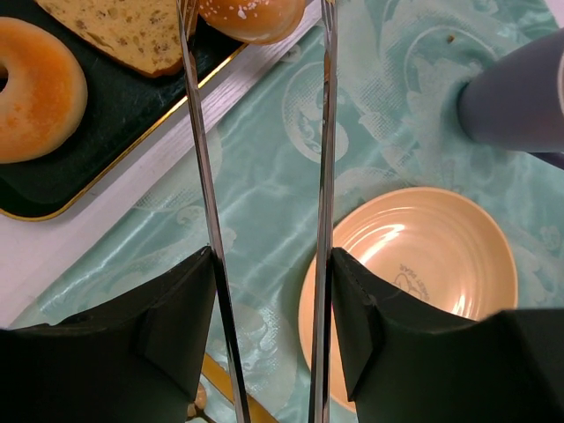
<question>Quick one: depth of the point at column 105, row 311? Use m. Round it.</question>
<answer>0.08 m</answer>
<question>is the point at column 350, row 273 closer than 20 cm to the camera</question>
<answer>yes</answer>
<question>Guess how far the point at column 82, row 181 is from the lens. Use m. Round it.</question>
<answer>0.24 m</answer>
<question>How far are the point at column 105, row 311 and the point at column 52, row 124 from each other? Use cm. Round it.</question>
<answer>18 cm</answer>
